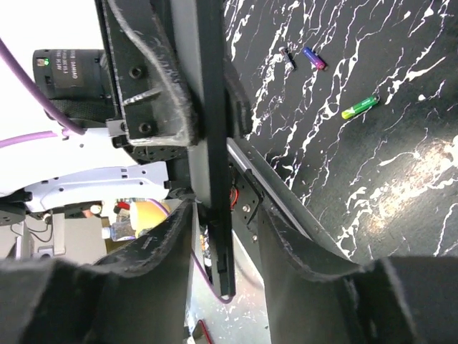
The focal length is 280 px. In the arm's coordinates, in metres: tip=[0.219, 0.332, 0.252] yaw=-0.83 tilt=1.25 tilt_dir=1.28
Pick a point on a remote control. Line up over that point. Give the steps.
Remote control: pixel (215, 143)
Spot straight below the gripper: (429, 203)
Offset right in the picture ≈ 0.038 m (as if seen from straight overhead; perspective puts the point's pixel left of the landing spot)
Offset up in the picture ≈ 0.028 m
Picture right, in the arm's axes = (cos(yaw), sin(yaw)) = (cos(-0.83), sin(-0.83)) = (0.675, -0.738)
Picture up, in the arm's axes = (-sin(yaw), cos(yaw)) = (0.738, 0.675)
Move = offset right × picture right + offset up × picture up = 0.038 × (0.675, -0.738) + 0.028 × (0.738, 0.675) = (0.046, -0.009) m
New position = tip + move = (0.219, 0.332) + (0.046, -0.009) = (0.265, 0.323) m
Length of the move = √(0.046² + (-0.009)²) = 0.047 m
Already lined up (within 0.02 m)? 0.047 ≥ 0.02, so no
